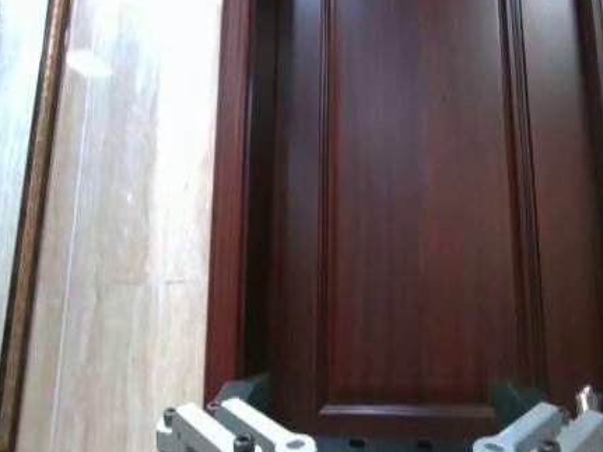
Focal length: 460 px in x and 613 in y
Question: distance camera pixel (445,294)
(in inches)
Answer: About 35.4 in

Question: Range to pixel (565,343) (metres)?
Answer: About 0.785 m

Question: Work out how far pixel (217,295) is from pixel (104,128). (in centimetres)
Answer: About 45.8 cm

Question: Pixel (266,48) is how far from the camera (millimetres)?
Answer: About 1088 mm

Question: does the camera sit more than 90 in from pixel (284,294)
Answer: Nope

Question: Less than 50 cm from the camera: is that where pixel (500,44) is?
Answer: Nope

